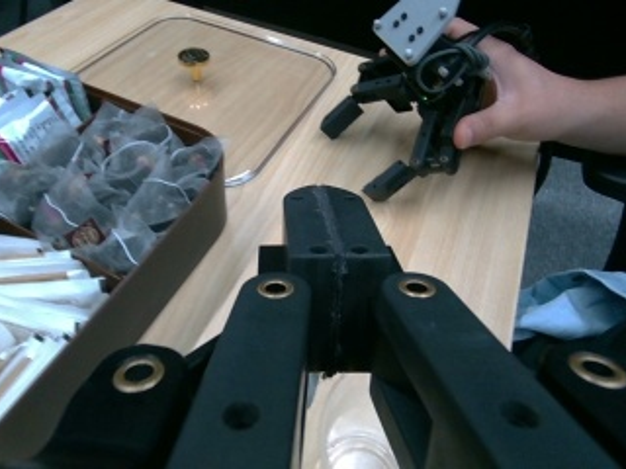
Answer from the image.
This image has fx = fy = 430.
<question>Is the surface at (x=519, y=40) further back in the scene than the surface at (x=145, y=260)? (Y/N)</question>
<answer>Y</answer>
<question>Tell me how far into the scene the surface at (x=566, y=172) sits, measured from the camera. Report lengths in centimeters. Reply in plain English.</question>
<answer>It's roughly 138.9 centimeters from the lens.</answer>
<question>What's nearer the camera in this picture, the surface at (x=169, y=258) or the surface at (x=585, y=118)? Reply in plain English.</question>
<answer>The nearer one is the surface at (x=169, y=258).</answer>
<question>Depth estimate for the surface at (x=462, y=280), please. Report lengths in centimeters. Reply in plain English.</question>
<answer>32.5 centimeters from the camera.</answer>
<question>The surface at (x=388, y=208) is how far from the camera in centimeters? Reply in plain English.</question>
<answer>Close to 36.4 centimeters.</answer>
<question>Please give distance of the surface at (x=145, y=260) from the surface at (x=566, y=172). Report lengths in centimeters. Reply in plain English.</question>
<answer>Around 147.9 centimeters.</answer>
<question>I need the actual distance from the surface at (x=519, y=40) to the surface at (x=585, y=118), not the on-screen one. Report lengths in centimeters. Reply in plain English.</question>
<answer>roughly 8.1 centimeters</answer>
